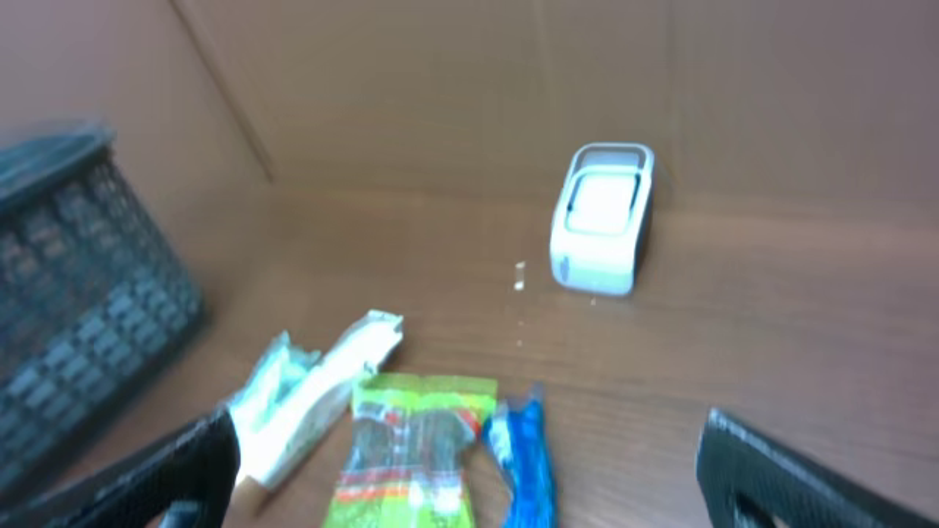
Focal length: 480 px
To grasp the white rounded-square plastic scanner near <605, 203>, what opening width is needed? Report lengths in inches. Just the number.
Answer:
3.9
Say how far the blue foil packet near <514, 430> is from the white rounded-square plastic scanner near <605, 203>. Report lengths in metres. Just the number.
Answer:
0.261
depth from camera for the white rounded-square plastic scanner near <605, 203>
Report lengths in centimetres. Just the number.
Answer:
50.8
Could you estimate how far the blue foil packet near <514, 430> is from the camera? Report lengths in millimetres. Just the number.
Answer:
377
